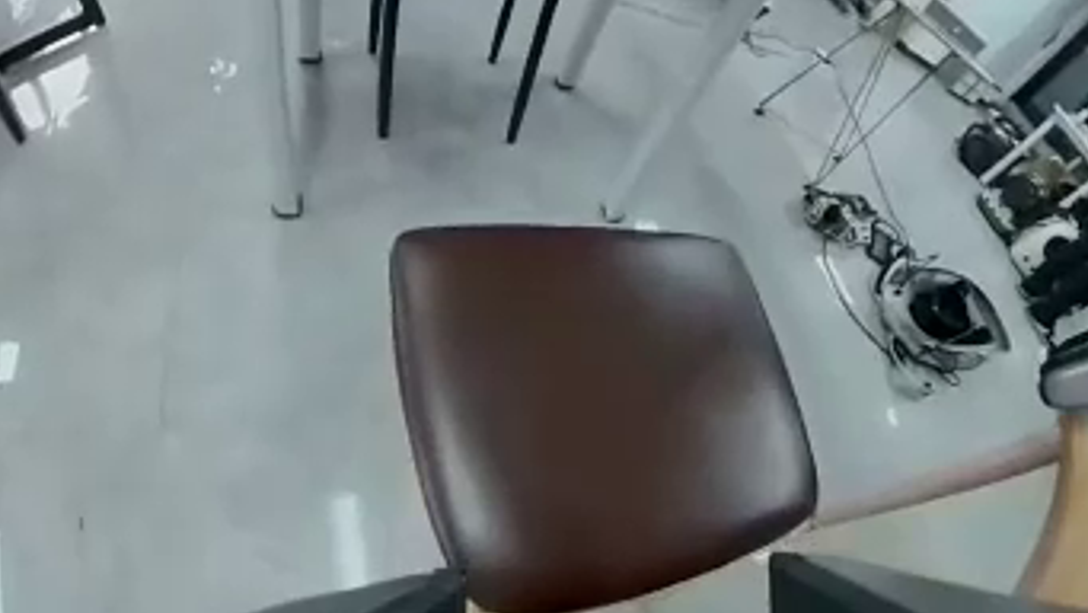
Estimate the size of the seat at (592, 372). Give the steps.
True span ≈ 32.4 cm
Endpoints: (556, 229), (647, 591)
Span in pixels = √((647 − 556)² + (591 − 229)²) = 373 px
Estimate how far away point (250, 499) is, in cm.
57.1
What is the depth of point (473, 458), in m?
0.329
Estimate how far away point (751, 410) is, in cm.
45.0
